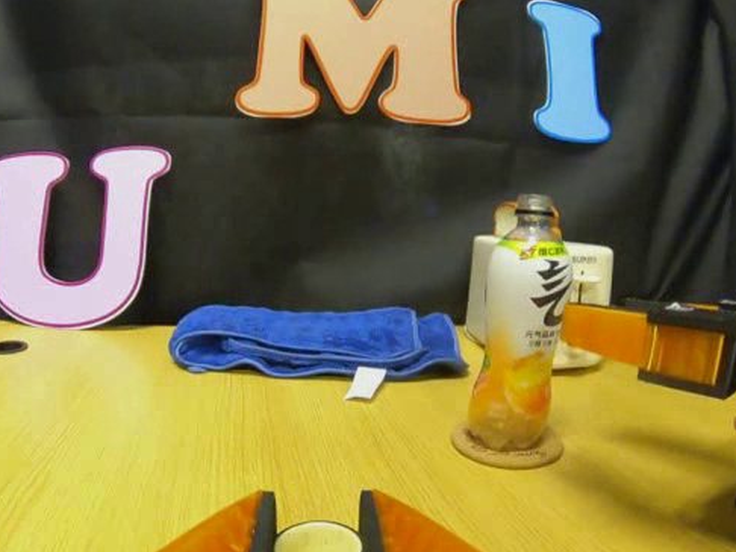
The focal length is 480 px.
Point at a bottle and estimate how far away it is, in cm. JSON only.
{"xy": [527, 275], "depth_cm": 28.4}
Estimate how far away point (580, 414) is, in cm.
37.0
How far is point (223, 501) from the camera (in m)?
0.250
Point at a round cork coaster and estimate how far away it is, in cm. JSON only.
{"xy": [547, 449], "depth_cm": 30.2}
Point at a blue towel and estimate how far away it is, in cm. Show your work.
Location: (293, 343)
Endpoints: (171, 340), (456, 342)
Apparent size = √((456 - 171)² + (342 - 340)²) = 285 px
True size ≈ 32.5 cm
Distance = focal length × true size / apparent size = 480 × 32.5 / 285 = 54.7 cm
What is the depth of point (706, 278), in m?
0.649
